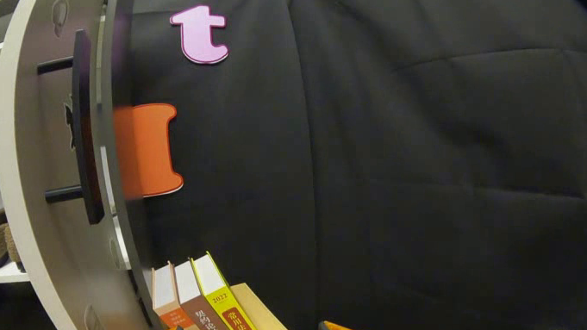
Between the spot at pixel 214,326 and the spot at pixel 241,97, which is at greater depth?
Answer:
the spot at pixel 241,97
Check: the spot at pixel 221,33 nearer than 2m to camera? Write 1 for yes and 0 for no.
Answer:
1
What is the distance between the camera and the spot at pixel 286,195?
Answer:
roughly 1.006m
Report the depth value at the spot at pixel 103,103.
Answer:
roughly 0.313m
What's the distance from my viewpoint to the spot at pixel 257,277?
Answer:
roughly 0.933m
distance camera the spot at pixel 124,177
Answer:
roughly 0.367m
